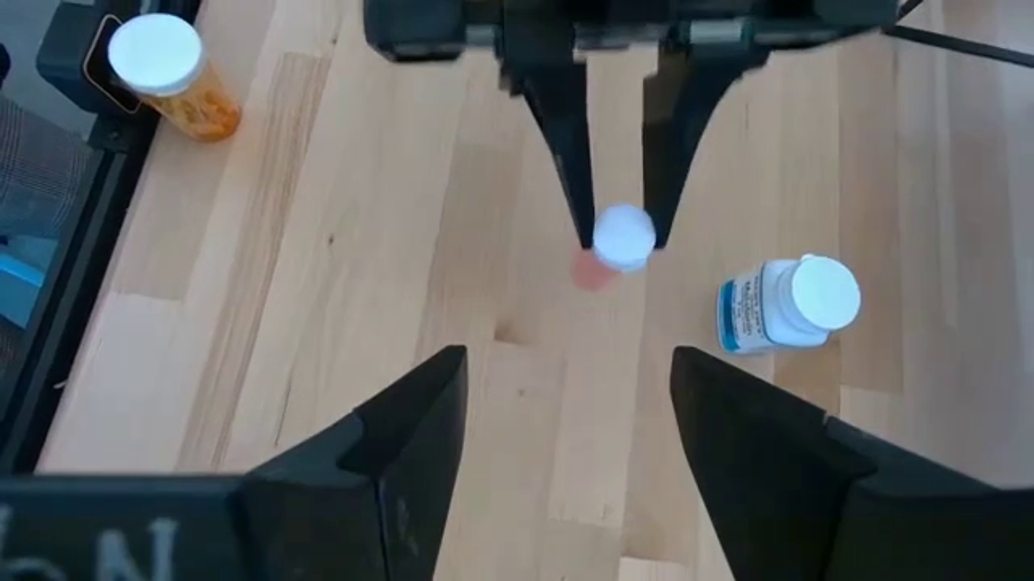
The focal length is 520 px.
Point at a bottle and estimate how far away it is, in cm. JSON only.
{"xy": [792, 300], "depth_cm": 26.9}
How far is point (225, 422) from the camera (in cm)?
29.9
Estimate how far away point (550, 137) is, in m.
0.196
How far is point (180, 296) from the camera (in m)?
0.313
